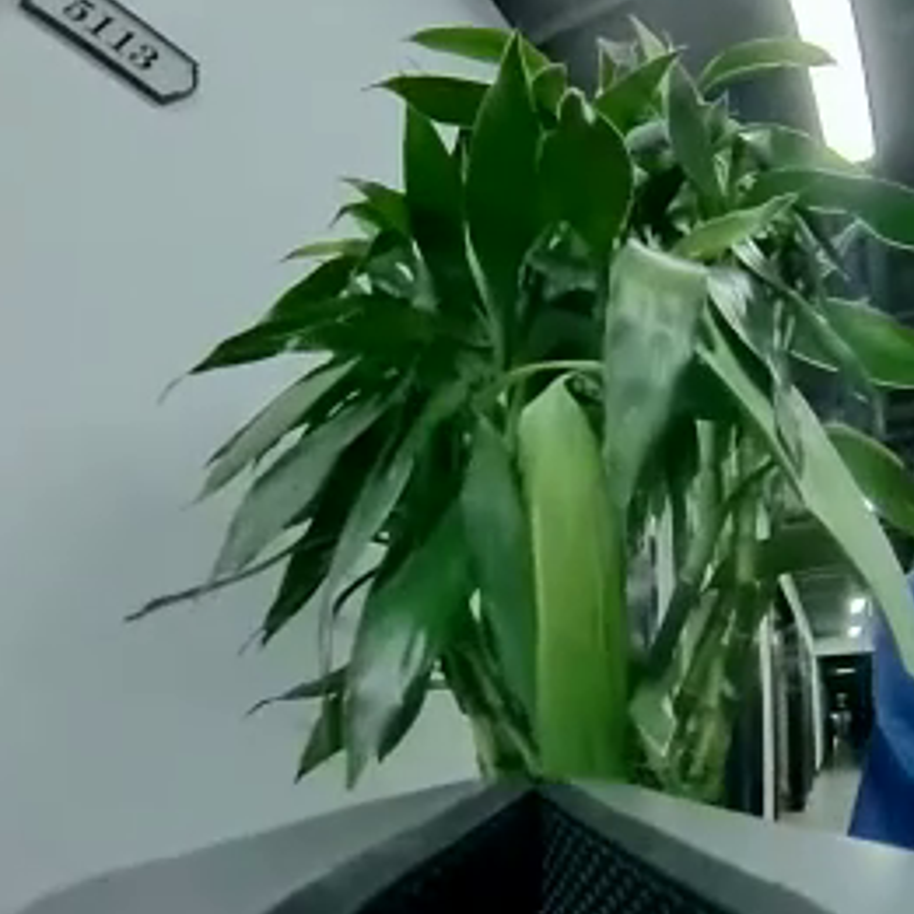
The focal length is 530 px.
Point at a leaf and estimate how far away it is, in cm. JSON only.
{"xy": [569, 579], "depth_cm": 18.1}
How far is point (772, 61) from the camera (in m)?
0.307
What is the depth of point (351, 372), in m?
0.316
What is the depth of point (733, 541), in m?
0.332
